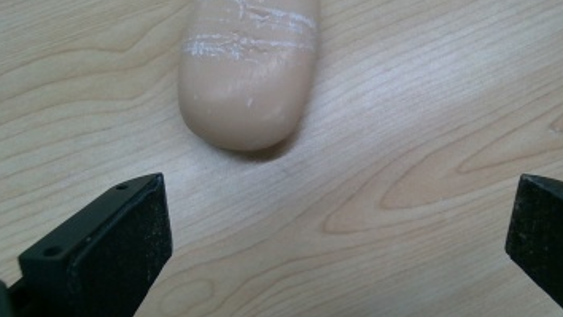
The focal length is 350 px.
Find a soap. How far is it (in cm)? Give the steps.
Pixel: (248, 64)
Edge pixels: (180, 70), (315, 70)
Apparent span = 315 - 180 = 135 px
Actual span ≈ 5.5 cm
Distance = focal length · actual span / apparent span = 350 · 5.5 / 135 = 14.3 cm
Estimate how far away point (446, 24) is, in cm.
16.9
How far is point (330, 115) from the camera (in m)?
0.162
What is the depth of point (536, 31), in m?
0.168
